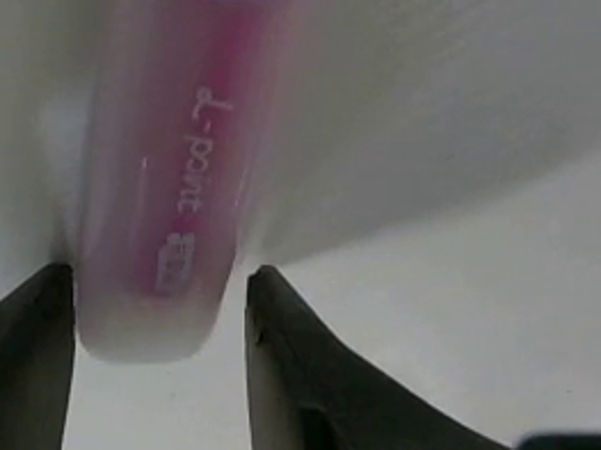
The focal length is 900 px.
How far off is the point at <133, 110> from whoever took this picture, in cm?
The depth is 11.3 cm.
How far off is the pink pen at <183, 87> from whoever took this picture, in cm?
The depth is 11.0 cm.
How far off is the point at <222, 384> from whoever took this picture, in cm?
The depth is 17.9 cm.
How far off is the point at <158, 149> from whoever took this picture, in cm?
The depth is 11.5 cm.
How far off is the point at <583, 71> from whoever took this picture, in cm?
The depth is 14.1 cm.
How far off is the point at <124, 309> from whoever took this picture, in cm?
The depth is 13.9 cm.
